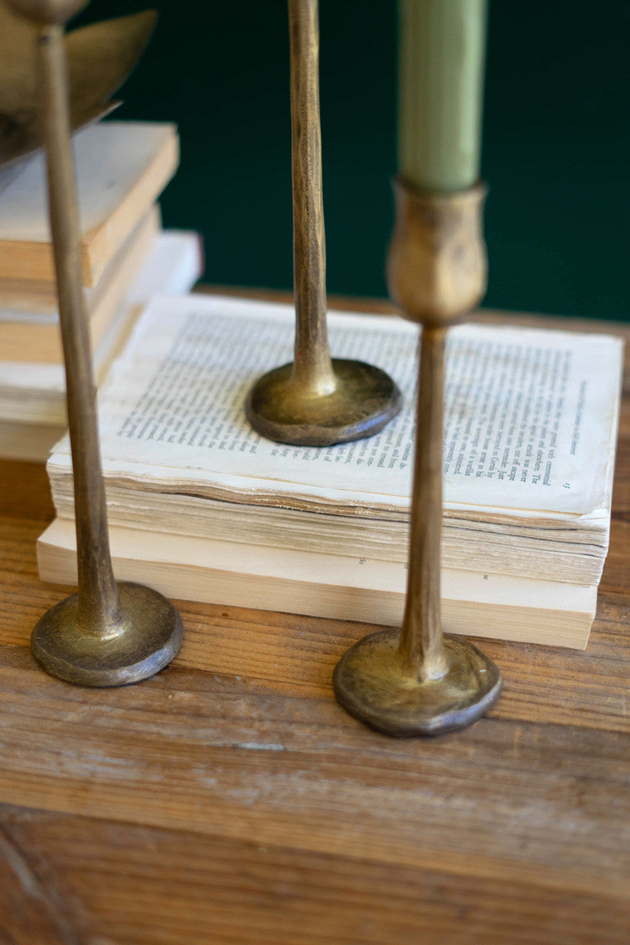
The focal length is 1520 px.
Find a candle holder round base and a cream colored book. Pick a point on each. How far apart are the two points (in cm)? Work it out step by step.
Candle holder round base: pixel (410, 694), depth ≈ 45.8 cm
Cream colored book: pixel (327, 583), depth ≈ 49.9 cm
Difference across the image ≈ 3.9 cm
Depth difference = 49.9 − 45.8 = 4.1 cm
Distance = √(difference across the image² + depth difference²) = √(3.9² + 4.1²) = 5.7 cm
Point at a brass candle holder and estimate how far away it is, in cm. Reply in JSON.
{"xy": [420, 649], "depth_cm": 45.8}
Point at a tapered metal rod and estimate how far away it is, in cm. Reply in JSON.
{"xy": [75, 346], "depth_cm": 43.4}
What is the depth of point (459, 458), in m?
0.517
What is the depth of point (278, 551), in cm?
50.9
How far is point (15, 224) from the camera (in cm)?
56.4
